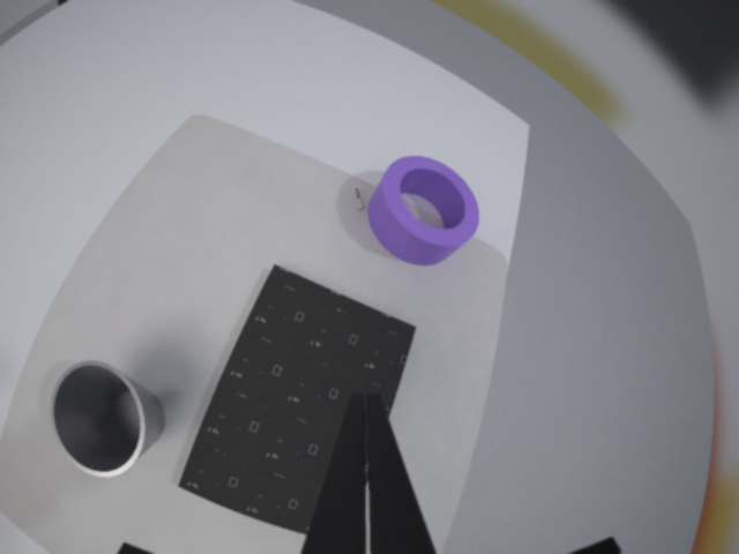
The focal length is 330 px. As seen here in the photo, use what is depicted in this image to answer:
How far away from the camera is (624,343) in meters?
1.816

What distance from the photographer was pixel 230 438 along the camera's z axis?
222mm

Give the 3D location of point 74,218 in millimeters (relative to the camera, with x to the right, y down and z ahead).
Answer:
(-309, -61, 245)

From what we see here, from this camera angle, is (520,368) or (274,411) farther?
(520,368)

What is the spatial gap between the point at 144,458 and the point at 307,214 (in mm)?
280

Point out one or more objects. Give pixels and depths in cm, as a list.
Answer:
- cup (104, 418): 18.5 cm
- book (291, 398): 25.0 cm
- bolt (359, 201): 35.0 cm

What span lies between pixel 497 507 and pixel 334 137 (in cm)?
155.9

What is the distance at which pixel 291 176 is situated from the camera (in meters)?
0.343

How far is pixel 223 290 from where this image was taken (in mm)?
276

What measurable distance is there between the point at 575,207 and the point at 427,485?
254.3 centimetres

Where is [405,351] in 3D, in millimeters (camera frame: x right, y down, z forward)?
(33, 68, 296)

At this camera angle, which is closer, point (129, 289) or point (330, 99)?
point (129, 289)

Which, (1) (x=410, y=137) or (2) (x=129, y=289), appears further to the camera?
(1) (x=410, y=137)

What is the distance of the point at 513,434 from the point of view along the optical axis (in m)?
1.315

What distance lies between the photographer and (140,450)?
0.469 ft

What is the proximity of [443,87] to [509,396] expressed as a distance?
53.33 inches

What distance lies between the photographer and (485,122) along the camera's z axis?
509mm

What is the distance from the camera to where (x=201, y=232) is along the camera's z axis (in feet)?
0.945
